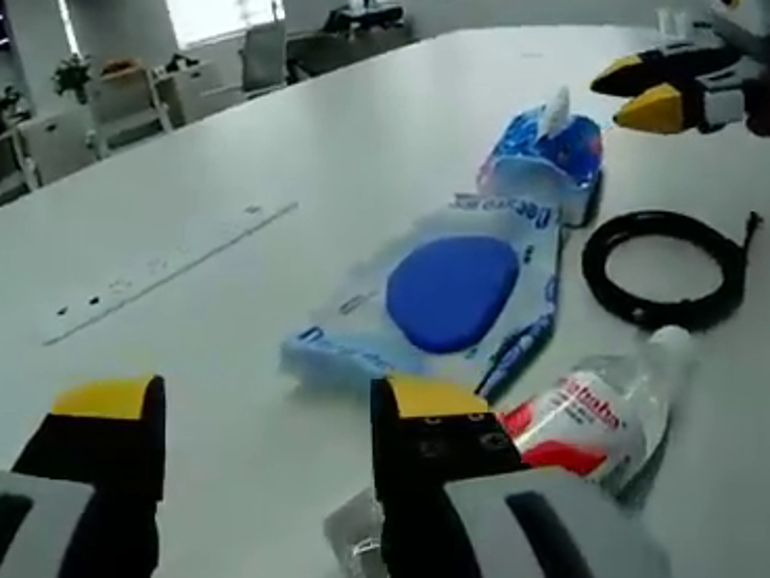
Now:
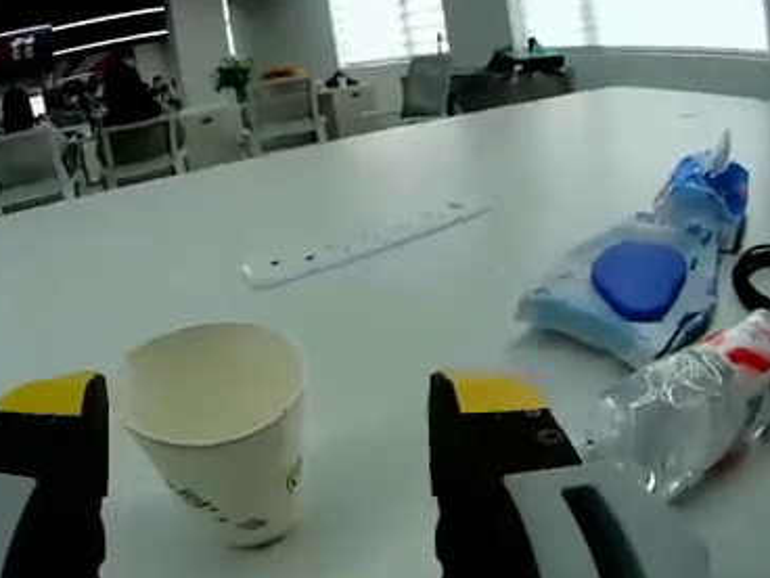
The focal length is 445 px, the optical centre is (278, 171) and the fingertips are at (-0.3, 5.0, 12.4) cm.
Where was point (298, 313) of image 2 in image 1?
[80, 367]
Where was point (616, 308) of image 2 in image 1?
[415, 342]
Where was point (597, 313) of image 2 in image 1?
[386, 355]
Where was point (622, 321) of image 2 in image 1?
[423, 359]
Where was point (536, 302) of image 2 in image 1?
[301, 353]
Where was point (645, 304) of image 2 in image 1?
[453, 332]
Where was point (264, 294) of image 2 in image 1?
[50, 349]
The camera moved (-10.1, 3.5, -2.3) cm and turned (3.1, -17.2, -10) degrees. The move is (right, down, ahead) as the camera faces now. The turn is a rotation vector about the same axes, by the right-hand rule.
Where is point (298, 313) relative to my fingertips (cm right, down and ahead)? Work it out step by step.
Same point in image 1: (80, 367)
Lens distortion: too large to triangulate
Estimated depth ≈ 33.5 cm
Right of the camera ≈ 1.6 cm
Down from the camera ≈ 11.0 cm
Offset = (right, down, depth) − fingertips = (1.6, 11.0, 33.5) − (-0.3, 5.0, 12.4) = (1.9, 6.0, 21.1) cm
Would the fingertips close on that exact spot? no
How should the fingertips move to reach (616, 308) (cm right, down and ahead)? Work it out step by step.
Same point in image 1: (415, 342)
Lens distortion: too large to triangulate
Estimated depth ≈ 21.6 cm
Right of the camera ≈ 21.9 cm
Down from the camera ≈ 8.9 cm
Offset = (right, down, depth) − fingertips = (21.9, 8.9, 21.6) − (-0.3, 5.0, 12.4) = (22.2, 3.9, 9.2) cm
Would the fingertips close on that exact spot? no
